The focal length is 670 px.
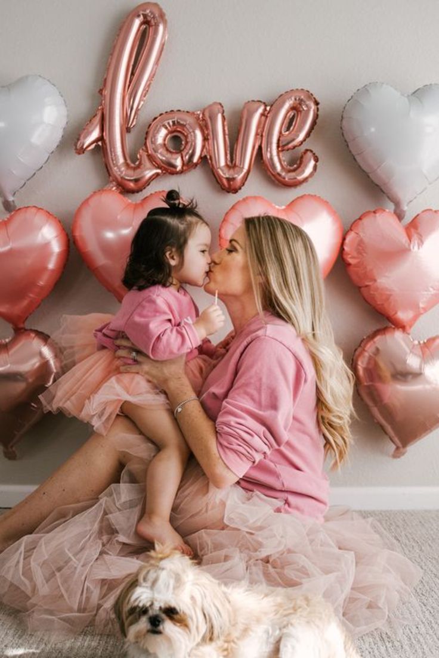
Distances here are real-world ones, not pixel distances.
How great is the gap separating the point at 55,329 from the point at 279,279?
36.9 inches

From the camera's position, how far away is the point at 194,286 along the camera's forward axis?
7.35ft

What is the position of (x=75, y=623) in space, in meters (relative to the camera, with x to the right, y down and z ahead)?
(-0.33, 0.67, 1.52)

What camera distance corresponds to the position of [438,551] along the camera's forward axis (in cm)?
210

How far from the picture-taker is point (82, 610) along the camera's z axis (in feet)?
5.04

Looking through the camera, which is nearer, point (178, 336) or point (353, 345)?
point (178, 336)

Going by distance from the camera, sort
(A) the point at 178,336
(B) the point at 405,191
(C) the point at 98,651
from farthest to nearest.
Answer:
1. (B) the point at 405,191
2. (A) the point at 178,336
3. (C) the point at 98,651

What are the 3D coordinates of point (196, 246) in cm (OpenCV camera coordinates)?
(-7, -24, 192)

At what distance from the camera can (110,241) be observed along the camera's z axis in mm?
2082

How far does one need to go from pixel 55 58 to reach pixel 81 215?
1.79 ft

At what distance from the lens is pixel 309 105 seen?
213cm

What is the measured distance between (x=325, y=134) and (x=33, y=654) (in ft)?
5.69

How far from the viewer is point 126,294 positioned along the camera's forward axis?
201 centimetres

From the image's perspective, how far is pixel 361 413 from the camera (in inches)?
92.8

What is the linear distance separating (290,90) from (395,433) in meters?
1.18

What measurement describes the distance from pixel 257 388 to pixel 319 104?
1.12m

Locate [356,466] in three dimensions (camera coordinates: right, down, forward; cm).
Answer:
(49, 49, 239)

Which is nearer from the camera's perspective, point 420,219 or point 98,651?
point 98,651

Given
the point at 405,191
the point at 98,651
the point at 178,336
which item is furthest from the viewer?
the point at 405,191

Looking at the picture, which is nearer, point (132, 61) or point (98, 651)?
point (98, 651)

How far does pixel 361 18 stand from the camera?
7.27ft

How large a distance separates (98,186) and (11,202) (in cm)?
28

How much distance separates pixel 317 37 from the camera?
87.0 inches
